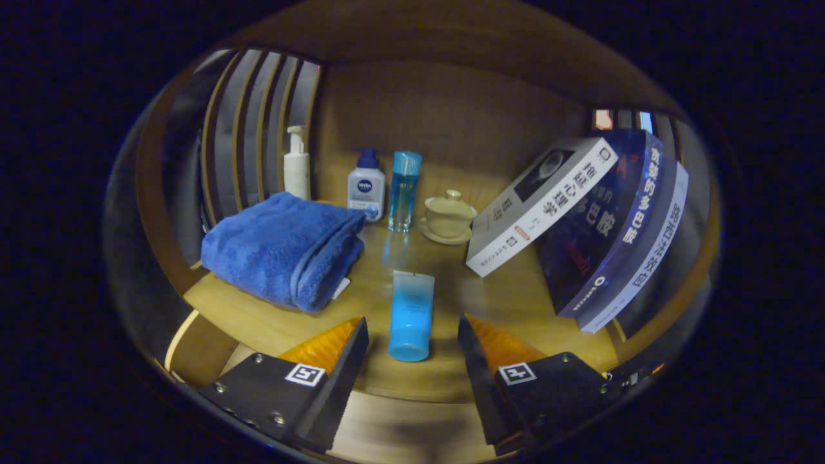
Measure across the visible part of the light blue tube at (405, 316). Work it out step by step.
Actual size ~ 3.3 cm
Edges: (390, 315), (431, 318)
Size in the image = sqrt((431 - 390)**2 + (318 - 315)**2) = 41 px
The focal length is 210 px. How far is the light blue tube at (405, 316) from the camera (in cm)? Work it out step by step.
Distance = focal length * actual size / size in the image = 210 * 3.3 / 41 = 16.9 cm
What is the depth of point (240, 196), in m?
0.202
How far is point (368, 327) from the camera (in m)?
0.174
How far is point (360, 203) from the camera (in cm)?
33.6
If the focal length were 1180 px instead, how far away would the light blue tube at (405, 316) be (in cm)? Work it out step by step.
Distance = focal length * actual size / size in the image = 1180 * 3.3 / 41 = 95.0 cm
